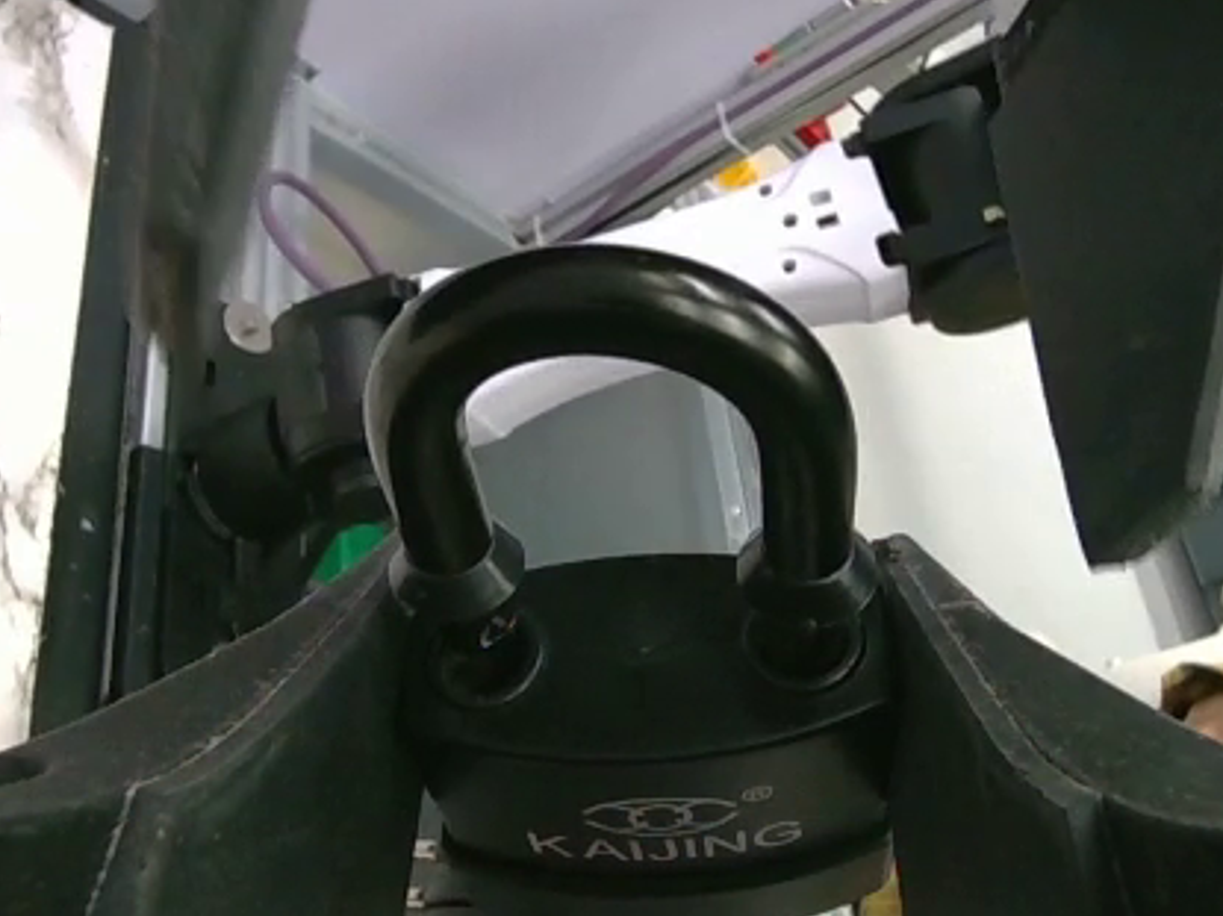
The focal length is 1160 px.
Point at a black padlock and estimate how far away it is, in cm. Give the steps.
Position in the image: (652, 734)
Edges: (409, 620), (874, 561)
Span in pixels = sqrt((874 - 409)^2 + (620 - 561)^2) = 469 px
True span: about 4.8 cm
Depth = focal length * true span / span in pixels = 1160 * 4.8 / 469 = 11.9 cm
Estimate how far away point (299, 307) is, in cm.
47.8
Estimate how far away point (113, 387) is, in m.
0.522
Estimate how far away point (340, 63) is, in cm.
71.7
